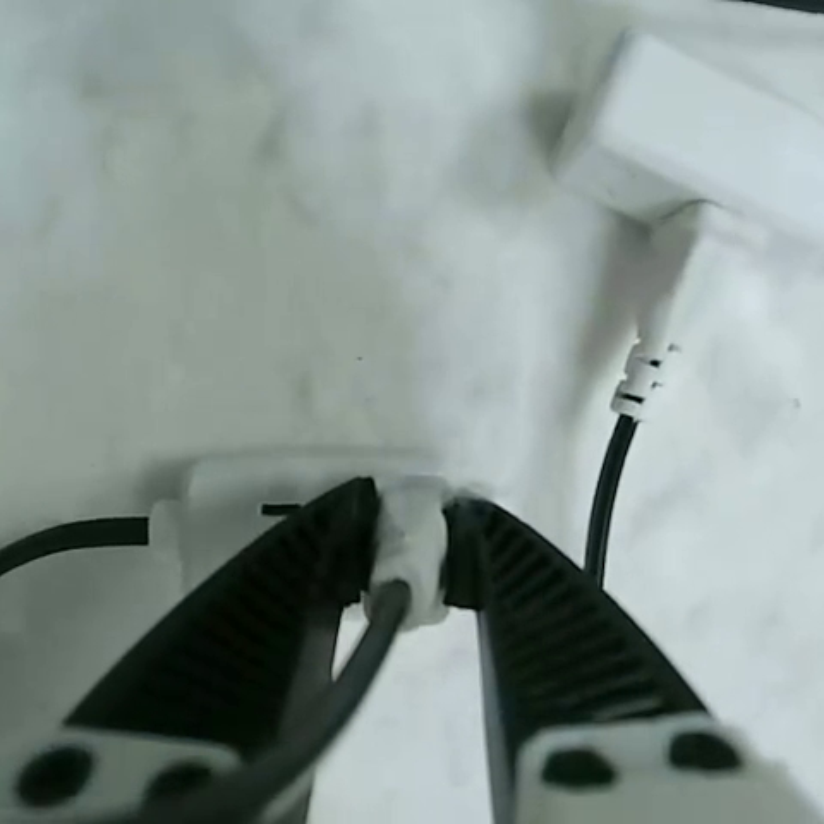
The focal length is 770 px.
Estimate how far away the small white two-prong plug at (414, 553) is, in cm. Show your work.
Physical span ≈ 1.1 cm
Endpoints: (377, 552), (445, 555)
Apparent span = √((445 - 377)² + (555 - 552)²) = 68 px
Distance = focal length × physical span / apparent span = 770 × 1.1 / 68 = 12.5 cm
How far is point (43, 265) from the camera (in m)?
0.151
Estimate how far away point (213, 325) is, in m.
0.153
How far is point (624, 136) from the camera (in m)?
0.128
